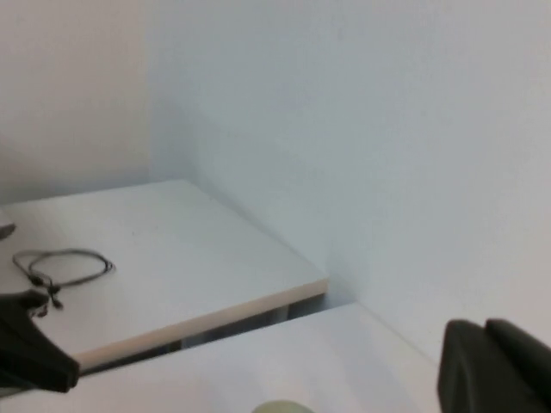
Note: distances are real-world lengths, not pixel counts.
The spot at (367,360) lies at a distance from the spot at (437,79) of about 0.415m.
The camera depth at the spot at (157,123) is 1.654m.
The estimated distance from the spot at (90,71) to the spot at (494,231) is 1.233m.
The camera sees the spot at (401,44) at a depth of 0.743m.
